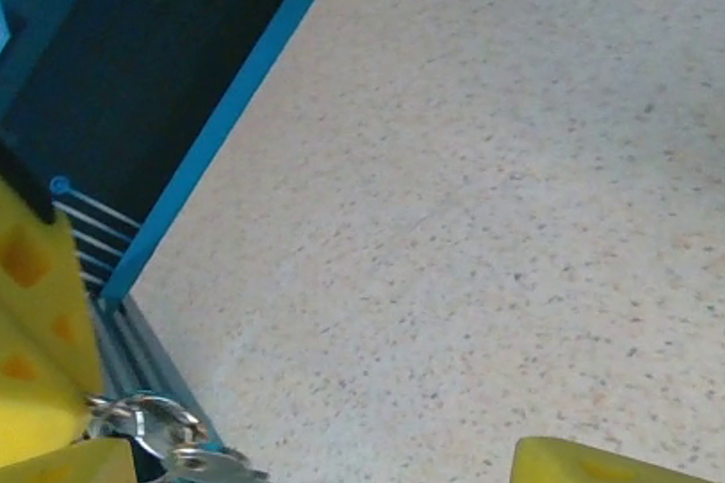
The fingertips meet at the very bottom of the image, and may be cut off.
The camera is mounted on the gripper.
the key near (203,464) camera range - 11.4 cm
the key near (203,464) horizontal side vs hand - Left
